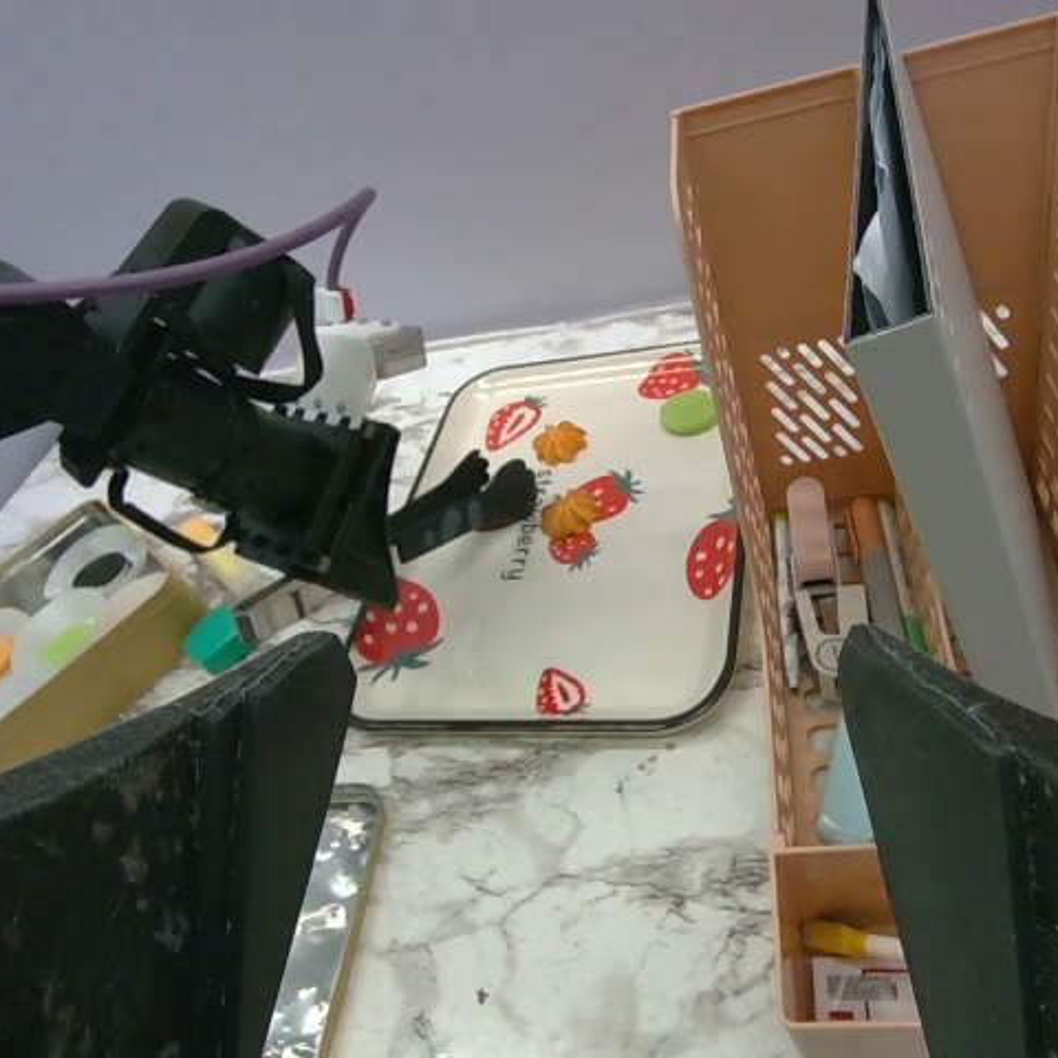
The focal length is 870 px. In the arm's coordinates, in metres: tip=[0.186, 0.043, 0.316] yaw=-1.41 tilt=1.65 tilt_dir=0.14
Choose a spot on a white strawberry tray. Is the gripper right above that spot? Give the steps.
White strawberry tray: at (600, 629)
Going straight down, the gripper lands at: (777, 1019)
Error right in the image ~ -0.090 m
Error up in the image ~ 0.254 m
Image right, in the arm's axes = (cos(yaw), sin(yaw)) = (cos(-1.41), sin(-1.41)) = (0.160, -0.987)
Image up, in the arm's axes = (-sin(yaw), cos(yaw)) = (0.987, 0.160)
Move = error right * image right + error up * image up = -0.090 * (0.160, -0.987) + 0.254 * (0.987, 0.160) = (0.236, 0.129) m
Goal = tip + move = (0.186, 0.043) + (0.236, 0.129) = (0.422, 0.172) m
Distance to move = sqrt(0.236**2 + 0.129**2) = 0.269 m
Lined up (within 0.02 m)? 0.269 >= 0.02, so no
